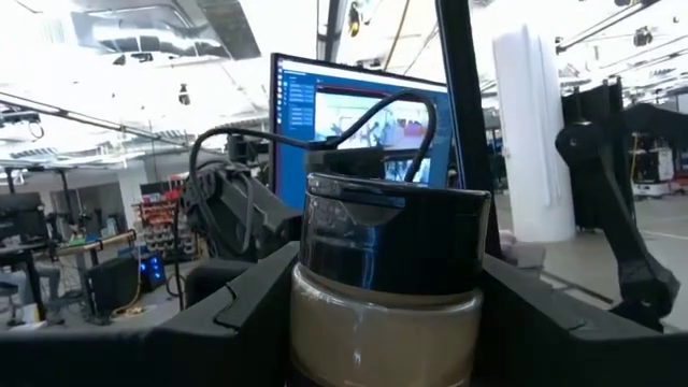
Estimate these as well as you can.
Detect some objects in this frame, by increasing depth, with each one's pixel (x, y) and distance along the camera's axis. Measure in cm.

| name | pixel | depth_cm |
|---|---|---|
| computer monitor | [312, 100] | 76.6 |
| computer monitor | [22, 215] | 343.4 |
| white column | [529, 91] | 366.3 |
| black computer tower | [113, 284] | 399.2 |
| desk | [92, 248] | 421.4 |
| black computer tower | [152, 268] | 464.0 |
| white column | [130, 178] | 497.4 |

